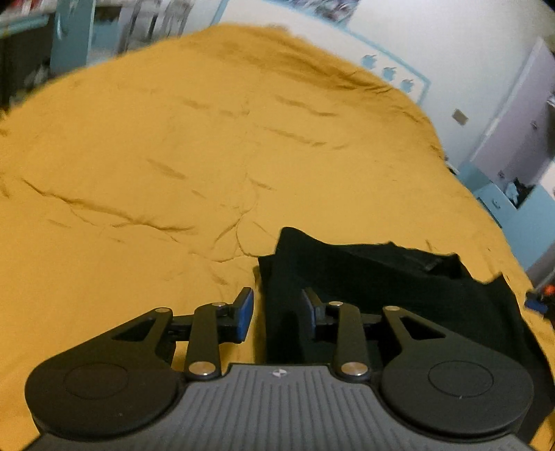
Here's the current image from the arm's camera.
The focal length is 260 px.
Find the distance between the spot at column 167, row 24 and the camera. Tell me briefly. -> Looks like 1.240 m.
Depth of the spot at column 255, row 117 from the viewer? Answer in a sentence. -> I'd say 0.467 m.
i need the depth for the spot at column 174, row 241
Tell me briefly. -> 0.189 m.
Estimate the real-world distance between the spot at column 167, row 24 and the spot at column 365, row 13. Answer in a sentence. -> My estimate is 1.393 m.
Which is nearer to the camera, would you say: the spot at column 197, row 218 or the spot at column 79, row 239? Tell me briefly. -> Looks like the spot at column 79, row 239.
From the spot at column 255, row 117, how far is the spot at column 197, row 218? Tell me briefly. -> 0.322 m
How far does the spot at column 382, row 40 lie from the point of view of this shot? Tell me briefly. -> Roughly 1.406 m from the viewpoint.
What's the distance to the spot at column 365, row 13 from the camera position? Tell me briefly. -> Looks like 1.295 m.
